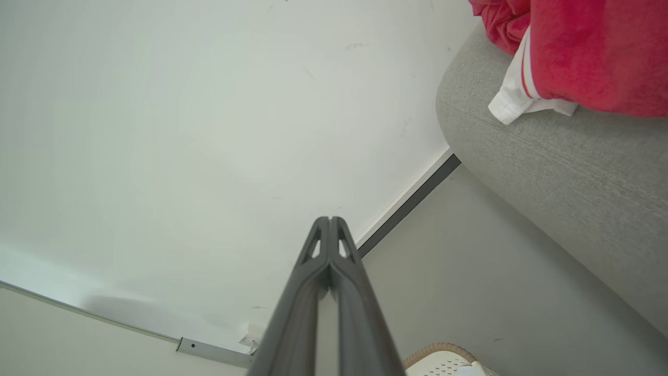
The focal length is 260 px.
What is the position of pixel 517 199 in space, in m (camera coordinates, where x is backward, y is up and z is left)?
(-0.294, 0.012, -0.216)

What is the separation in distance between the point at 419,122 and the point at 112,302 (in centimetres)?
120.9

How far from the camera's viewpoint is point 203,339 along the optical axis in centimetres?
107.6

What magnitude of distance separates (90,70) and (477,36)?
73.8 cm

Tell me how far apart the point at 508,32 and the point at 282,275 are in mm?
854

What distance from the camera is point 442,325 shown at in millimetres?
559

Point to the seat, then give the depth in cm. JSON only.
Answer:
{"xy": [563, 166], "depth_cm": 19.8}

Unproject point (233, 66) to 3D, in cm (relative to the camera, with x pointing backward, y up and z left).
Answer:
(-54.5, 31.2, 21.7)

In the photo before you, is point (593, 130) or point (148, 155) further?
point (148, 155)

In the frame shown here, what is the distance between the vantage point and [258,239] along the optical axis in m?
0.810

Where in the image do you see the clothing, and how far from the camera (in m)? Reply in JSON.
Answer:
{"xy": [584, 53], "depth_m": 0.148}

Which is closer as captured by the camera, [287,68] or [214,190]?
[287,68]

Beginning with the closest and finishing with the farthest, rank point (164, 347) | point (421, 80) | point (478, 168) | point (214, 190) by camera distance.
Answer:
point (478, 168), point (421, 80), point (214, 190), point (164, 347)

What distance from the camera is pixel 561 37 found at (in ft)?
0.513

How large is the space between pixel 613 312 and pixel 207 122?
836mm

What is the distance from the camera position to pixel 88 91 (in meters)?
0.536

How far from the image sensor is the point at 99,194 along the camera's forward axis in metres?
0.672

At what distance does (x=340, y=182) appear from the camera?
0.726 m

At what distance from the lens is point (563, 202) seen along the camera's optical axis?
0.210 m
